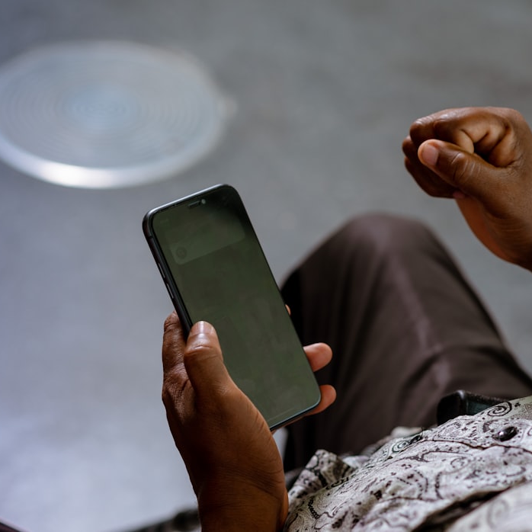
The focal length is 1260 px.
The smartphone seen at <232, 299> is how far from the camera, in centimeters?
72 centimeters
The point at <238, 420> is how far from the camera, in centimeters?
67 centimeters
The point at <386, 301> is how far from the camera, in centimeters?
94 centimeters
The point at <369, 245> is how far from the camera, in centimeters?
98 centimeters
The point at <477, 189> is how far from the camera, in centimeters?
74 centimeters
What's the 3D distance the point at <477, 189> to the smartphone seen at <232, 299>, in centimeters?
16 centimeters
